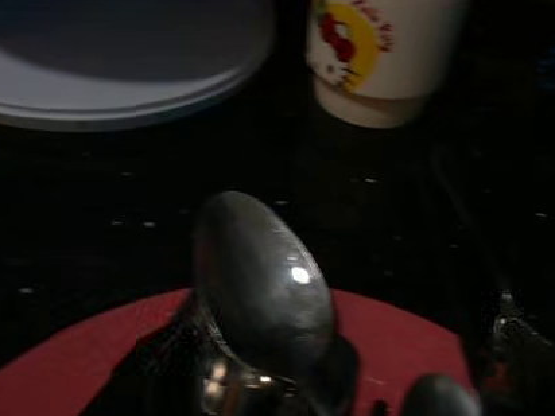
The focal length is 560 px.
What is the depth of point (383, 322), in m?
0.183
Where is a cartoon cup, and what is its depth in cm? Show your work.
Pixel: (387, 11)
Edges: (309, 25), (454, 41)
Size in the image = √((454 - 309)² + (41 - 25)²) = 146 px
True size ≈ 8.0 cm
Distance from the camera = focal length × true size / size in the image = 560 × 8.0 / 146 = 30.7 cm
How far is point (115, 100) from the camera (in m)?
0.295
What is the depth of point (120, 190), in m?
0.275
